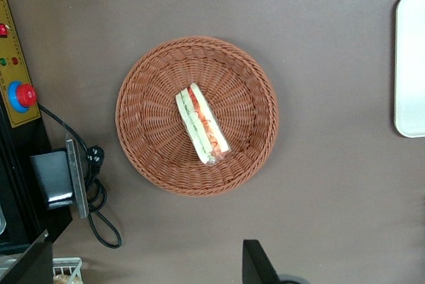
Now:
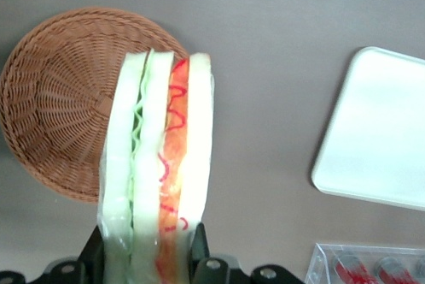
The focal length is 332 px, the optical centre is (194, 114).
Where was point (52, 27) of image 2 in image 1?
[141, 67]
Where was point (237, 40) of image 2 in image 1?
[284, 29]
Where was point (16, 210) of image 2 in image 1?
[150, 220]
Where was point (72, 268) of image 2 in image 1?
on the gripper
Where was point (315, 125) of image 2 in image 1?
[381, 78]
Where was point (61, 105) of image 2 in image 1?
[161, 125]
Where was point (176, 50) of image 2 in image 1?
[236, 52]
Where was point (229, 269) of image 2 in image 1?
on the gripper
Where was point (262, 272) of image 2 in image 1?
on the gripper
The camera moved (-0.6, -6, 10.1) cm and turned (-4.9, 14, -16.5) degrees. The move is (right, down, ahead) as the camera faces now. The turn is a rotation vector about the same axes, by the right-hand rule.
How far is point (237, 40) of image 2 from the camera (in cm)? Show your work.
In image 1: (284, 29)
Lens distortion: small
Without the rotation = (284, 29) rotated by (4.9, -14, 16.5) degrees = (227, 20)
Disparity in y = 20 - 40 = -20 px
Pixels from centre = 20 - 114 = -94 px
Depth = (focal length * move down - pixels from centre * move ahead) / disparity = (332 * (-6) - (-94) * 10.1) / (-20) = (-1992 - (-949.4)) / (-20) = -1042.6 / (-20) = 52.1 cm
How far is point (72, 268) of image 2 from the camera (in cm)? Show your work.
In image 1: it moves with the camera, so can't triangulate
Estimated depth ~ 11.6 cm
